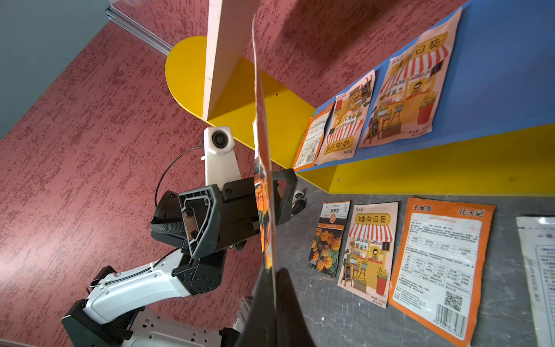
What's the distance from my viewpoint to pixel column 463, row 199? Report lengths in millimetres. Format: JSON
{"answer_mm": 289}
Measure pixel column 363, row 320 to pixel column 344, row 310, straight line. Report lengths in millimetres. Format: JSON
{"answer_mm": 46}
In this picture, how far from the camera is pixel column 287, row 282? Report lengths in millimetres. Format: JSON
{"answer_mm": 83}
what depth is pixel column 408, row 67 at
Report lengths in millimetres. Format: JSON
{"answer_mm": 289}
